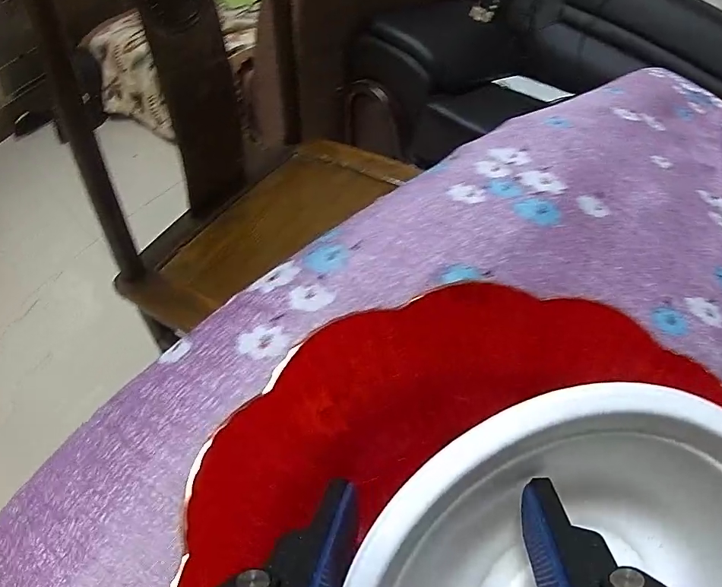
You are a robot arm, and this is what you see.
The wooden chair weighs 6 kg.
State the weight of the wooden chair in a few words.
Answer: 6 kg
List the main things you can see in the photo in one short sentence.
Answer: A bowl on a scalloped plate, a flowered tablecloth, a wooden chair, a black sofa and two gripper fingers are in view.
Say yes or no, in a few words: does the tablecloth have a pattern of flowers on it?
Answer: Yes, it has flowers.
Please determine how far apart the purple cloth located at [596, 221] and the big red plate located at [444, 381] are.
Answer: Approximately 16.5 cm
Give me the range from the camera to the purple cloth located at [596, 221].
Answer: Approximately 25.4 cm
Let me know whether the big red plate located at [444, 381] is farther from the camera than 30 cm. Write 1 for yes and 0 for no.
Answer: 0
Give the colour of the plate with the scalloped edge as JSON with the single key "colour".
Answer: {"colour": "red"}
